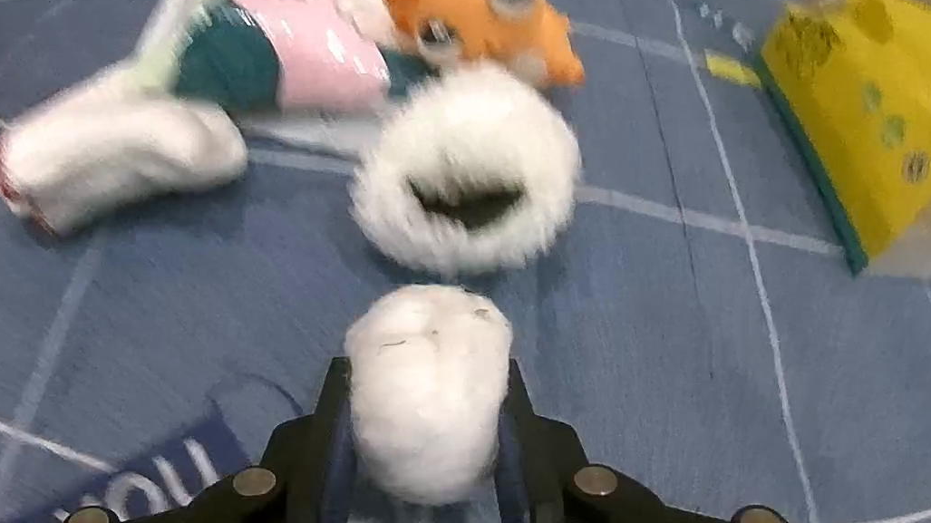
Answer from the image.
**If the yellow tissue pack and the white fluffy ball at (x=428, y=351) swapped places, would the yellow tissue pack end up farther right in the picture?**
no

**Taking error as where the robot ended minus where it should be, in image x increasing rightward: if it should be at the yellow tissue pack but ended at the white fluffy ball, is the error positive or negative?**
negative

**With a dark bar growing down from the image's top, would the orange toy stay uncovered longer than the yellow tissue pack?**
no

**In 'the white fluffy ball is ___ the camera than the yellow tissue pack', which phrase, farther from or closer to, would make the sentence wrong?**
farther from

